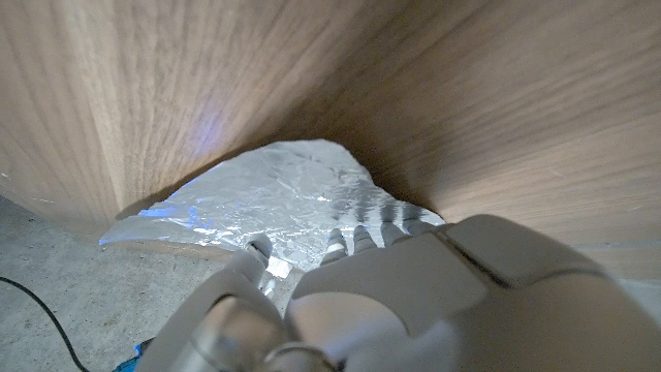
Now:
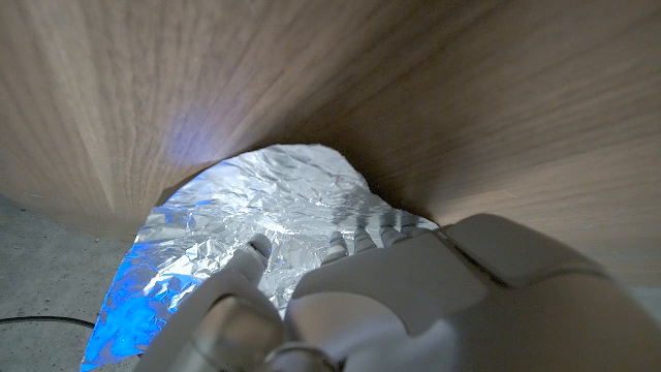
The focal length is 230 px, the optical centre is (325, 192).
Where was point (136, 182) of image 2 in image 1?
[149, 178]
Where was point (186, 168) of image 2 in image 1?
[204, 158]
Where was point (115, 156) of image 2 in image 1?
[129, 148]
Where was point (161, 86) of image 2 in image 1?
[187, 53]
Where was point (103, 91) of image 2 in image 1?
[123, 64]
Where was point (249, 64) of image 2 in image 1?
[290, 16]
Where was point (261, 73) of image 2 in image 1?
[302, 27]
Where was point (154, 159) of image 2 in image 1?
[170, 149]
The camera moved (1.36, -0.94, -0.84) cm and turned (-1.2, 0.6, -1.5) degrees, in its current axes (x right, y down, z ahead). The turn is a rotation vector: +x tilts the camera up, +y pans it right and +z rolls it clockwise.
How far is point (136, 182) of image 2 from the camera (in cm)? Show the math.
In image 1: (149, 178)
Lens distortion: small
With the camera's turn undone = (149, 178) rotated by (1.2, -0.6, 1.5) degrees = (145, 168)
Disparity in y = 168 - 182 = -14 px
Pixels from centre = 168 - 192 = -24 px
Depth = (focal length * move down - pixels from centre * move ahead) / disparity = (230 * (-0.94) - (-24) * (-0.84)) / (-14) = (-216.2 - 20.16) / (-14) = -236.36 / (-14) = 16.9 cm
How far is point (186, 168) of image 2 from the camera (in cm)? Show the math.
In image 1: (204, 158)
Lens distortion: small
With the camera's turn undone = (204, 158) rotated by (1.2, -0.6, 1.5) degrees = (201, 150)
Disparity in y = 150 - 168 = -18 px
Pixels from centre = 150 - 192 = -42 px
Depth = (focal length * move down - pixels from centre * move ahead) / disparity = (230 * (-0.94) - (-42) * (-0.84)) / (-18) = (-216.2 - 35.28) / (-18) = -251.48 / (-18) = 14.0 cm
